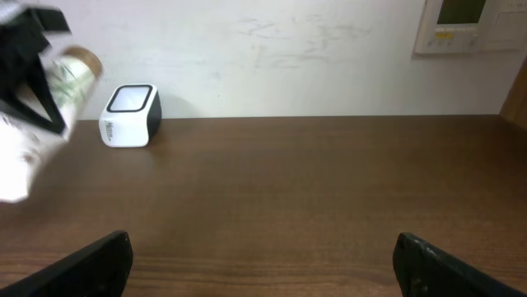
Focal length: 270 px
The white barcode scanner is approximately 115 mm in width.
